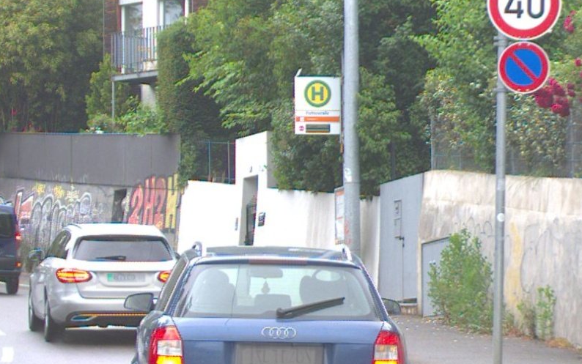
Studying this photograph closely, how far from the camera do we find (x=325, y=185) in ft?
146

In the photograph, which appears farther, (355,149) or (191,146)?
(191,146)

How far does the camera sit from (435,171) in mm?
39569

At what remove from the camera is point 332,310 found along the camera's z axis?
47.5ft

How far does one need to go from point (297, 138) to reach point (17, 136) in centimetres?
2381

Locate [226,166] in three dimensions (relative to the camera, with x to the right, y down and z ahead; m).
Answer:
(-1.38, -0.33, 53.06)

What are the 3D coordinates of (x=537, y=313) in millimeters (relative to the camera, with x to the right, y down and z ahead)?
(2941, 1556, 29903)

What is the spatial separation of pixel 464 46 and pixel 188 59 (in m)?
21.5

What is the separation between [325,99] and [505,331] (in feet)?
32.1

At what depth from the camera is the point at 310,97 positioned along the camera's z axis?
43328 mm

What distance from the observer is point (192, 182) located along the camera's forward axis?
54.2m

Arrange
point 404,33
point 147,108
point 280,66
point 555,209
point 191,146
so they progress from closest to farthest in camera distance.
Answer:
point 555,209 < point 404,33 < point 280,66 < point 191,146 < point 147,108

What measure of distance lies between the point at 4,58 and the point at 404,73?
2960 cm

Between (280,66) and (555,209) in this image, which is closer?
(555,209)

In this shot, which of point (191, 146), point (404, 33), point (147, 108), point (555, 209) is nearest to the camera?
point (555, 209)

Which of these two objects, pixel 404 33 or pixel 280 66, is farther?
pixel 280 66

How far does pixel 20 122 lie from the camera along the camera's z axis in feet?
224

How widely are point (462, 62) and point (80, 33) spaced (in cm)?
3511

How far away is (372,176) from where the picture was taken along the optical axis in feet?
129

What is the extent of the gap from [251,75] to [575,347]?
72.4ft

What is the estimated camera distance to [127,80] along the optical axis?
66293 mm

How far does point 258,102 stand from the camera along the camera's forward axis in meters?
48.9

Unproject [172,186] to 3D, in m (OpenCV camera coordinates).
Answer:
(-2.62, 0.09, 55.60)
